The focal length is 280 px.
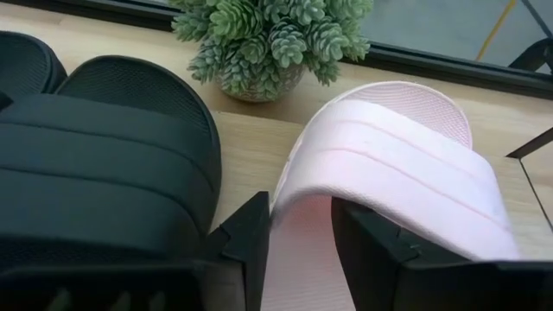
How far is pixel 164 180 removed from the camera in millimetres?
107

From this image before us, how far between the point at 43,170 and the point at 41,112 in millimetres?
31

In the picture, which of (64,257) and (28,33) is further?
(28,33)

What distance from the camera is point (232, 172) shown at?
6.56 inches

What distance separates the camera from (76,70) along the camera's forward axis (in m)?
0.152

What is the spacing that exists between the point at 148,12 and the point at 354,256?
0.989ft

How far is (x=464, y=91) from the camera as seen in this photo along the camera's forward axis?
0.313m

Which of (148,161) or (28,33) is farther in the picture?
(28,33)

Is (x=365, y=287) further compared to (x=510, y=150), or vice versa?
(x=510, y=150)

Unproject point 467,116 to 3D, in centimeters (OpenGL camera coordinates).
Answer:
(19.8, 4.5, -29.1)

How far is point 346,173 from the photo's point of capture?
0.311ft

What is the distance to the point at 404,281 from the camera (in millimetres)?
58

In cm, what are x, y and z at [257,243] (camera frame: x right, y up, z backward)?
(-0.6, -2.2, -7.3)

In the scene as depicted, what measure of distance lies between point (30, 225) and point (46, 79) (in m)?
0.108

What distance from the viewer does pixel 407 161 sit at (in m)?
0.106

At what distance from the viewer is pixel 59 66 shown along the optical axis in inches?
6.39

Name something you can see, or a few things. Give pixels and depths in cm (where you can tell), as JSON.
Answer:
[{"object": "sole", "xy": [309, 250]}, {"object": "small potted plant", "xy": [269, 39], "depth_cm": 16.6}, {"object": "pink slide", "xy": [397, 164], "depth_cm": 10.3}]

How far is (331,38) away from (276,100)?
0.110m
